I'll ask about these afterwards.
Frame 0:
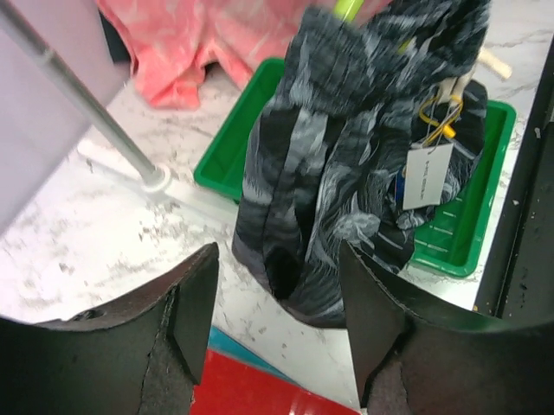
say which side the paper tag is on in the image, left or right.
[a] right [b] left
a
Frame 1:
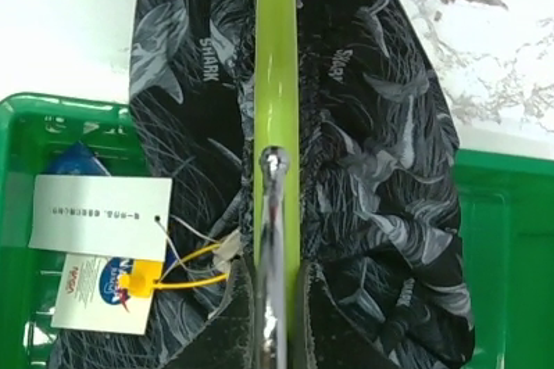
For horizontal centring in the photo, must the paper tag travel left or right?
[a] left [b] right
b
